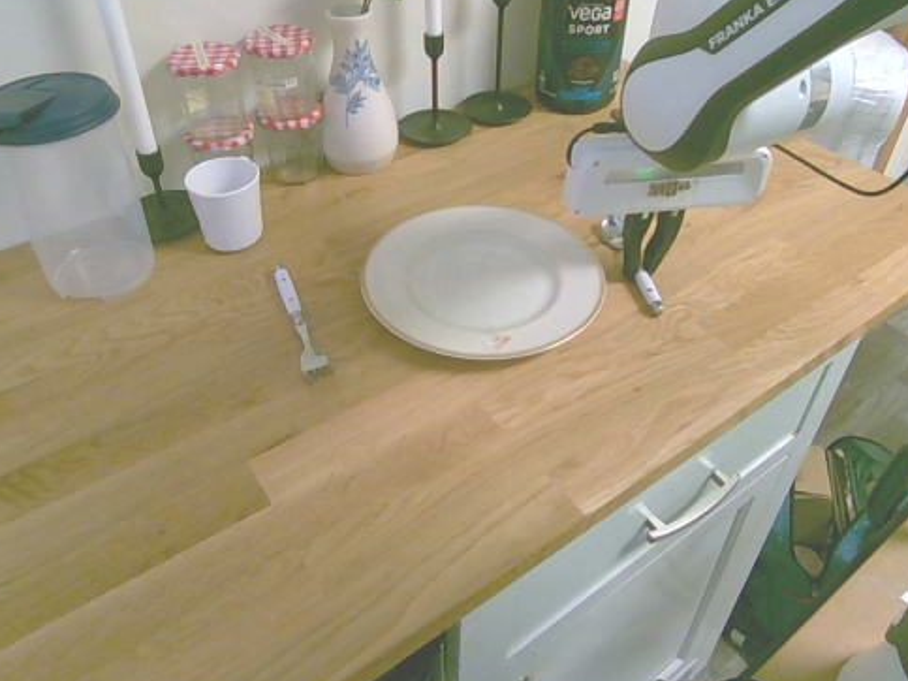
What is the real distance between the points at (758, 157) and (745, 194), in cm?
4.9
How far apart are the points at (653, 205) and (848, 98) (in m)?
0.211
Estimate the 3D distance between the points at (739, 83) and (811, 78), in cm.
9.7
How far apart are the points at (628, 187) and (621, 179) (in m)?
0.011
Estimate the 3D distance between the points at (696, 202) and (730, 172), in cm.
4.2
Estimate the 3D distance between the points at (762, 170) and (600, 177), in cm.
15.9
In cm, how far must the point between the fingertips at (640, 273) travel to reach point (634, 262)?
3.2
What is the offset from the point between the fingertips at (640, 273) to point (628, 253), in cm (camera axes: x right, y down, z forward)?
-2.2, -2.3, -3.5
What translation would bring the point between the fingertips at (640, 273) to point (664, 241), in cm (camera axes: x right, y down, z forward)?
1.4, -3.5, -4.0
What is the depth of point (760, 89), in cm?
46.8
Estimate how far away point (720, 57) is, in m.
0.481
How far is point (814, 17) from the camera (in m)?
0.425
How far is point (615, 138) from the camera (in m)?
0.694
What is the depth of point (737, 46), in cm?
46.9
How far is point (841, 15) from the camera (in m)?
0.412
